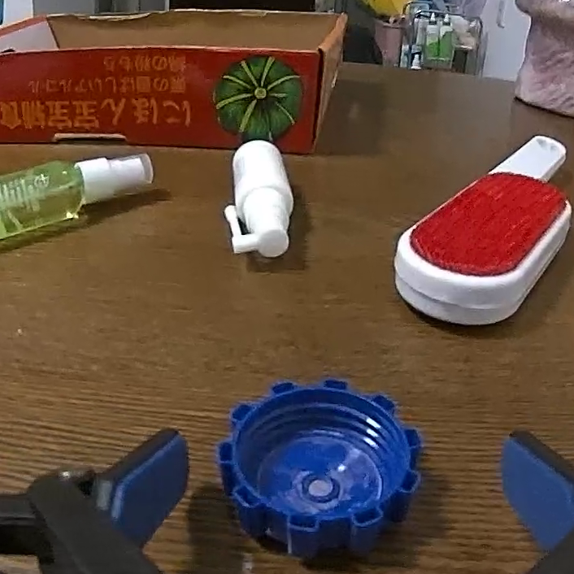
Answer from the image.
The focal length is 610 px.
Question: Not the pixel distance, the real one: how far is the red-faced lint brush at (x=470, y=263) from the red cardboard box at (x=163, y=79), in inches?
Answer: 9.7 in

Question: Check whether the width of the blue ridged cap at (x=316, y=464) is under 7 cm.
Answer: yep

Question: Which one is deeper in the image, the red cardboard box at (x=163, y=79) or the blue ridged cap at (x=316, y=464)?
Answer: the red cardboard box

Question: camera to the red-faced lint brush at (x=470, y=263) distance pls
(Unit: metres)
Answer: 0.231 m

